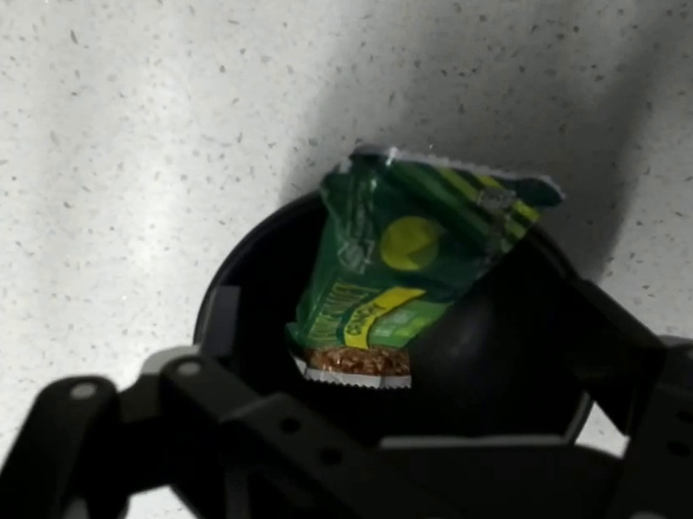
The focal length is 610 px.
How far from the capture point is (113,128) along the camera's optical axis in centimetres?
21.4

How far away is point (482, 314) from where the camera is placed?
0.212 meters

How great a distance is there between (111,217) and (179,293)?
40 millimetres

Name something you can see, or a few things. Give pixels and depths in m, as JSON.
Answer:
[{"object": "chocolate bar", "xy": [399, 256], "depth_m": 0.151}]

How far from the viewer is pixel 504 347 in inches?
8.31

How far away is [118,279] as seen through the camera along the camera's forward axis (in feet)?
0.777

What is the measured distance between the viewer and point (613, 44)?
8.13 inches

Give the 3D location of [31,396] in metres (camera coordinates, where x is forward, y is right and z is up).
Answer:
(0.257, -0.139, -0.061)

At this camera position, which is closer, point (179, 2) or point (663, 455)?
point (663, 455)

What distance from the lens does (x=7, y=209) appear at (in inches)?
8.90

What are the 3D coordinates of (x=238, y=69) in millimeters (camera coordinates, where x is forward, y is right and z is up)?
(207, -38, 66)

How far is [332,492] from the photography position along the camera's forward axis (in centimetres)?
7.9

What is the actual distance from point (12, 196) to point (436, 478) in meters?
0.203

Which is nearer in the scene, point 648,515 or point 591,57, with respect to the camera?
point 648,515

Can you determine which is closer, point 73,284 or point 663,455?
point 663,455

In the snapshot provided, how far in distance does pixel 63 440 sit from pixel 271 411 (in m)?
0.033

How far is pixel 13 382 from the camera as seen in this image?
0.836ft

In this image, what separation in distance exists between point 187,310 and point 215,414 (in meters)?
0.150
